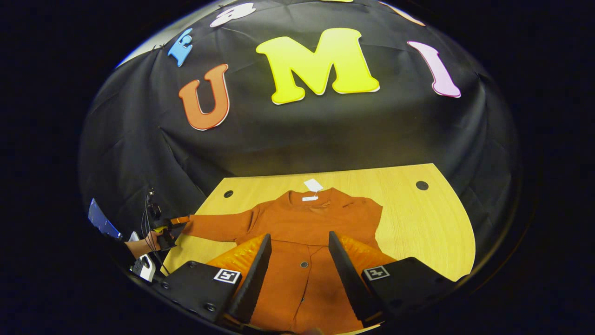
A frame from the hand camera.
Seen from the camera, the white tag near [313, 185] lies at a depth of 59.8 cm.
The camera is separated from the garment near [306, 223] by 41.8 cm.
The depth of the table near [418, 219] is 32.6 cm.
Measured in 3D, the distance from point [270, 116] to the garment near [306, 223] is 43.8 cm.
